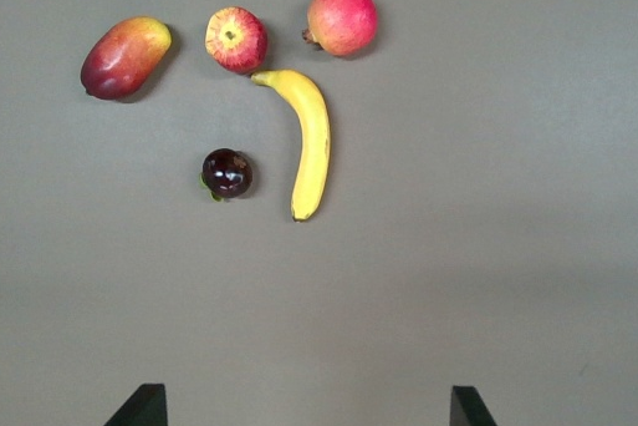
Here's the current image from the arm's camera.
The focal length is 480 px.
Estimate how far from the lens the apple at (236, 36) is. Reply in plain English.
That's 53.4cm.
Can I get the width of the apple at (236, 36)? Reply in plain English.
Around 7.0cm across.
